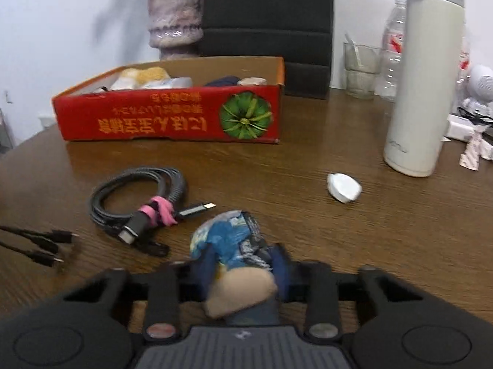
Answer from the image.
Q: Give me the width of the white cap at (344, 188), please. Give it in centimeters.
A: I'd say 3.2 cm.
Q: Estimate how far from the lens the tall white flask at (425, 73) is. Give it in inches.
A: 7.9 in.
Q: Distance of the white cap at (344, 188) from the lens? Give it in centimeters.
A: Around 22.5 cm.
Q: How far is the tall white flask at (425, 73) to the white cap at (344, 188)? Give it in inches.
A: The distance is about 5.4 in.
